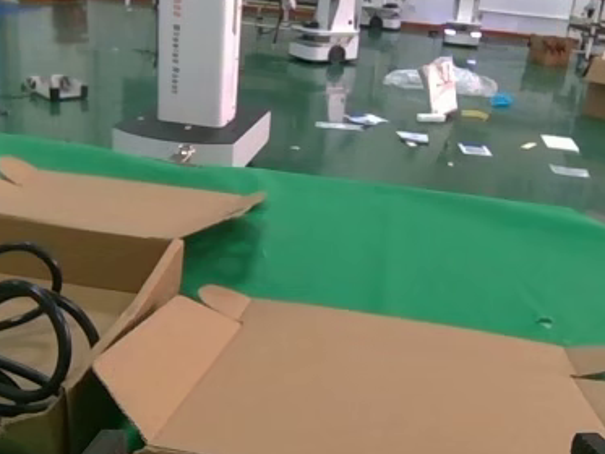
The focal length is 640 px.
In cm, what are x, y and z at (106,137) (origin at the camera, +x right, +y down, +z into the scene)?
(-100.2, -46.2, 321.8)

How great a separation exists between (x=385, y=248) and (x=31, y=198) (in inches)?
13.76

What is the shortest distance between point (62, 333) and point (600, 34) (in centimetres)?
652.8

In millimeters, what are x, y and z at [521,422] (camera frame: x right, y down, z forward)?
(121, 108, 359)

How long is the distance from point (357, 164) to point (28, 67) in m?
2.683

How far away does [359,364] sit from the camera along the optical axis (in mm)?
413

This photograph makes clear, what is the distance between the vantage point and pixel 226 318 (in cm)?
45.6

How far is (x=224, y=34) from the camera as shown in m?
2.436

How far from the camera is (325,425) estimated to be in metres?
0.333

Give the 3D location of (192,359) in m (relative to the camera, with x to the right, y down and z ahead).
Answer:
(-0.065, 0.077, 0.380)

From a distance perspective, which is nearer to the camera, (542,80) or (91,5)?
(542,80)

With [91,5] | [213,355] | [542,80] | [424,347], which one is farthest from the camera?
[91,5]

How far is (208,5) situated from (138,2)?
15.474 feet

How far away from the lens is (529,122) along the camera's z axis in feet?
13.534

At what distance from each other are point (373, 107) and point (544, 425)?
153.06 inches

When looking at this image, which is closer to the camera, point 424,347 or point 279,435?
point 279,435

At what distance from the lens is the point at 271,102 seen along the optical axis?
4.009 m

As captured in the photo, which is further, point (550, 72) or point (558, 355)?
point (550, 72)

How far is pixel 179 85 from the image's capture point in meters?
2.550

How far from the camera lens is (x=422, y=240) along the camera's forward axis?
0.635m

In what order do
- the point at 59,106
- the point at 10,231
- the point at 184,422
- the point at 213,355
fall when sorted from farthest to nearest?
the point at 59,106 > the point at 10,231 > the point at 213,355 > the point at 184,422

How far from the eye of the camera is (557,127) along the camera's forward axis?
4.096m

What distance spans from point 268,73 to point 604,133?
2.384 meters
